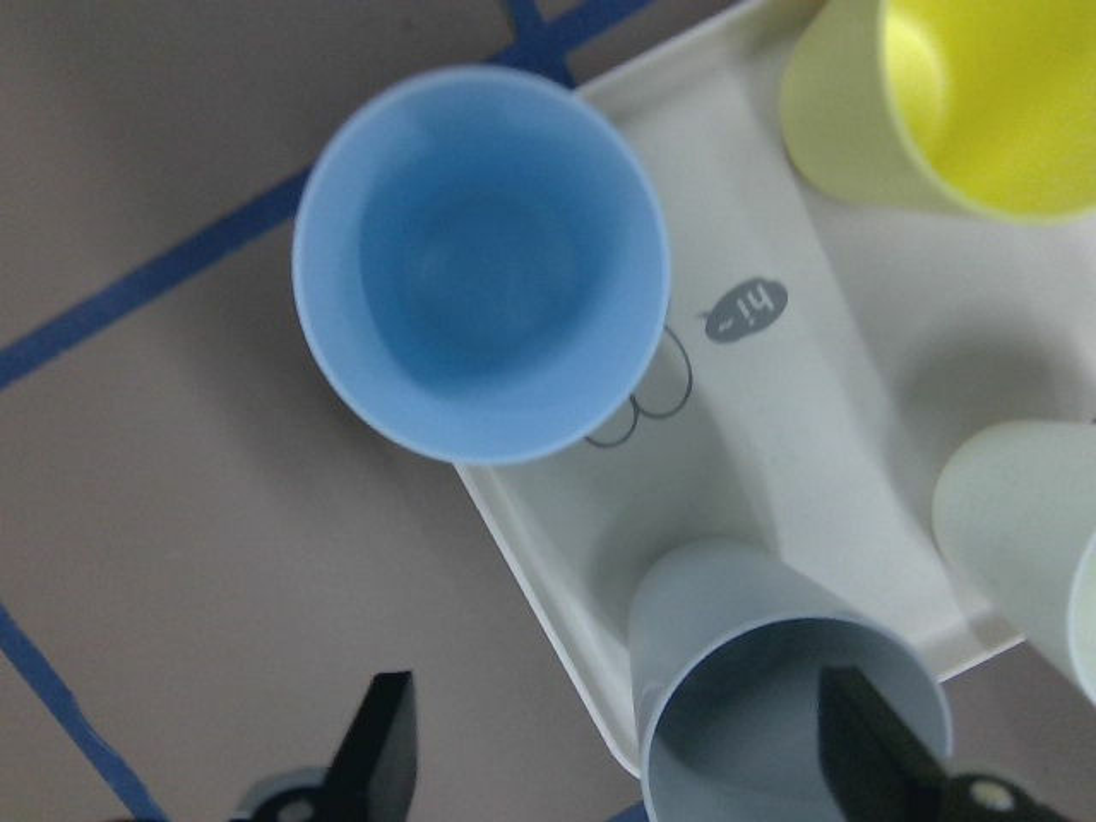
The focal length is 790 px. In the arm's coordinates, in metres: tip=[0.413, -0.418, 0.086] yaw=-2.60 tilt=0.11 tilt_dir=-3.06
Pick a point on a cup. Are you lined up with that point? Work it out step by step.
Cup: pixel (482, 252)
Going straight down, the gripper lands at: (561, 540)
Error right in the image ~ -0.022 m
Error up in the image ~ 0.092 m
Image right, in the arm's axes = (cos(yaw), sin(yaw)) = (cos(-2.60), sin(-2.60)) = (-0.857, -0.516)
Image up, in the arm's axes = (-sin(yaw), cos(yaw)) = (0.516, -0.857)
Move = error right * image right + error up * image up = -0.022 * (-0.857, -0.516) + 0.092 * (0.516, -0.857) = (0.066, -0.067) m
New position = tip + move = (0.413, -0.418) + (0.066, -0.067) = (0.479, -0.485) m
Length of the move = sqrt(0.066**2 + (-0.067)**2) = 0.094 m
Lined up (within 0.02 m)? 0.094 >= 0.02, so no
